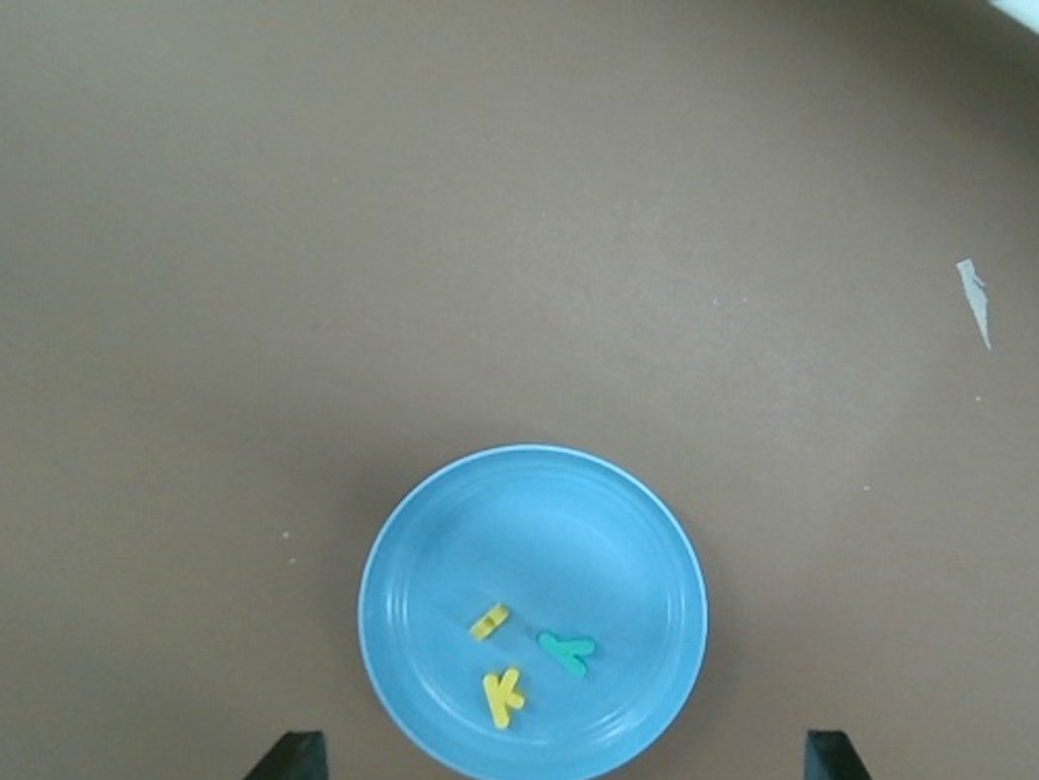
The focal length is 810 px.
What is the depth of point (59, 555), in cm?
47.7
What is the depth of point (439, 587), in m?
0.473
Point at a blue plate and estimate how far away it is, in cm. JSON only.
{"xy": [537, 528], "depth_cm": 47.3}
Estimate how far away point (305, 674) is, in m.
0.483
